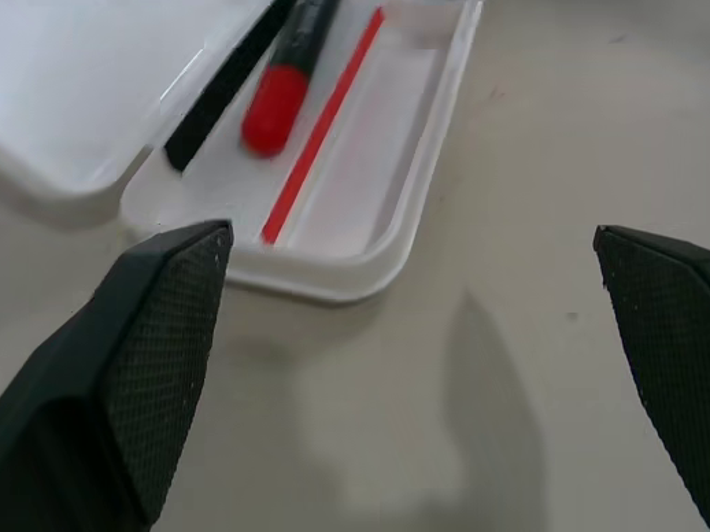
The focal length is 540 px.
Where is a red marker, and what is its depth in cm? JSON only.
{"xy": [284, 85], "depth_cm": 18.3}
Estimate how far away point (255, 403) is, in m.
0.133
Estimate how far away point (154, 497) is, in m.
0.068
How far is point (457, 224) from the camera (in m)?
0.163
